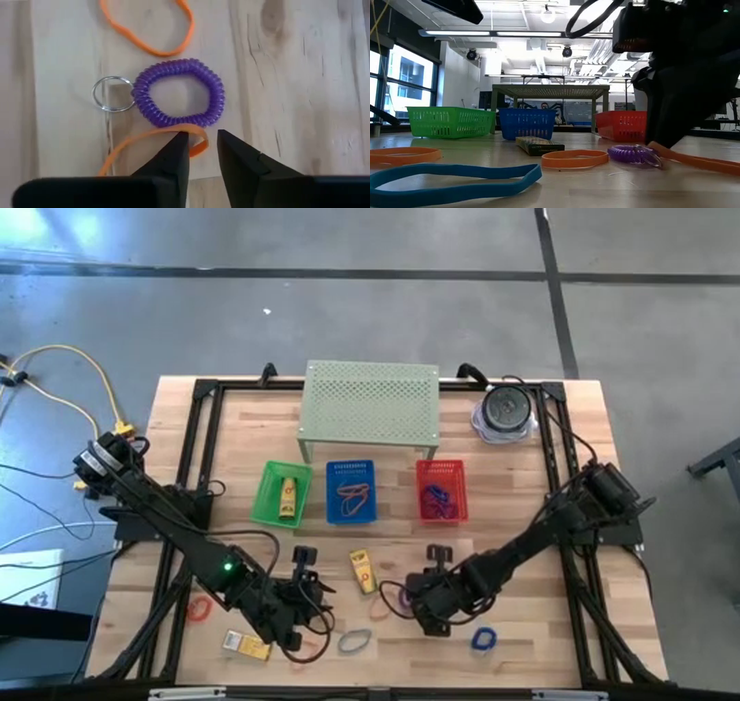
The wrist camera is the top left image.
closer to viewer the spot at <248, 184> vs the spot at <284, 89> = spot at <248, 184>
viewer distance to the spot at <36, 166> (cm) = 11.1
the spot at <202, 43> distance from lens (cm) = 12.2
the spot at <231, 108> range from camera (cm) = 12.1
